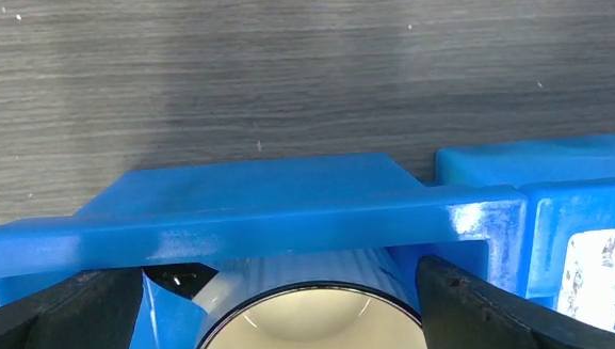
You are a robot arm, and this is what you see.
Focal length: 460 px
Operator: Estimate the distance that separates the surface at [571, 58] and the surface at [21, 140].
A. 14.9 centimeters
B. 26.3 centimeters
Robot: B
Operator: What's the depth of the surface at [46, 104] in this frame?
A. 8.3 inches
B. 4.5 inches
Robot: A
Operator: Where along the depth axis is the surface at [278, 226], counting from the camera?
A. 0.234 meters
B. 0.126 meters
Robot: B
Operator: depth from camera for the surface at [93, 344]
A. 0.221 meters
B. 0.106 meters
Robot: B
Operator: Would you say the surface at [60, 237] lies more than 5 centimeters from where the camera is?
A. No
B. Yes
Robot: B
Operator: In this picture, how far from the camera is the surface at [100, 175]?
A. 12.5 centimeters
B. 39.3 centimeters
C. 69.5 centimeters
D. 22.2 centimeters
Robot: D
